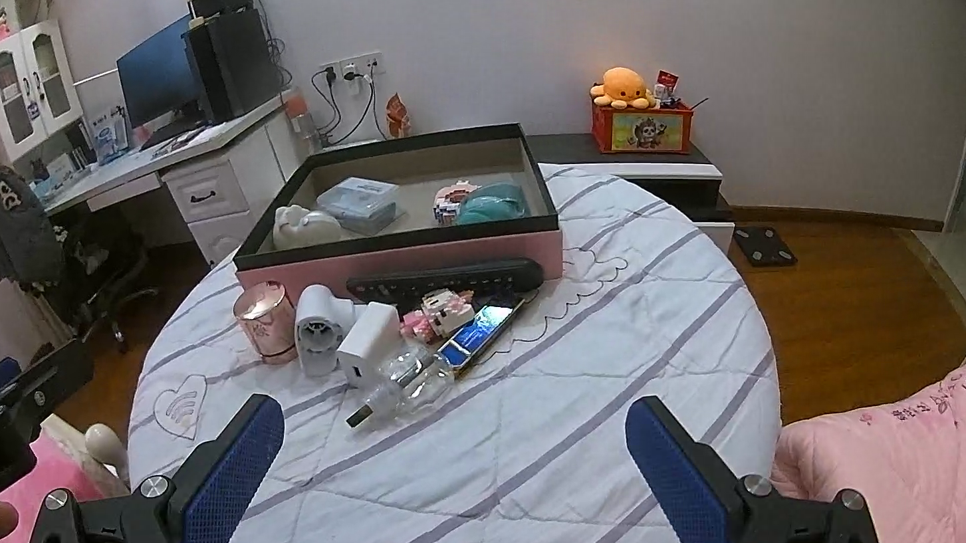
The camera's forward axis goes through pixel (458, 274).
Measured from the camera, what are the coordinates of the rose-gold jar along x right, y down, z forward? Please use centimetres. (-13.5, 2.6, 27.6)
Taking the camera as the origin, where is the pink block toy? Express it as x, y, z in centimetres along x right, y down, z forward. (-1.1, 2.0, 27.9)
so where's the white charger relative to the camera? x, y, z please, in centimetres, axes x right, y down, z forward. (-5.5, 3.6, 26.0)
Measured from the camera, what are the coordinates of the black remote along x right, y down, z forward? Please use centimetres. (-0.6, -0.5, 29.9)
